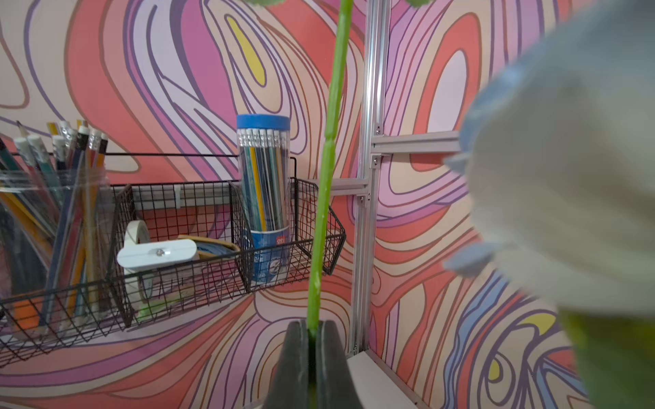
The photo places pixel <208, 384> at a depth of 44 cm.
The camera is separated from pixel <83, 356> by 33 cm.
When pixel <144, 390> and pixel <102, 107> are compared by camera distance, the farther is pixel <144, 390>.
Pixel <129, 374> and pixel <350, 332> sit about 46 cm from each other.
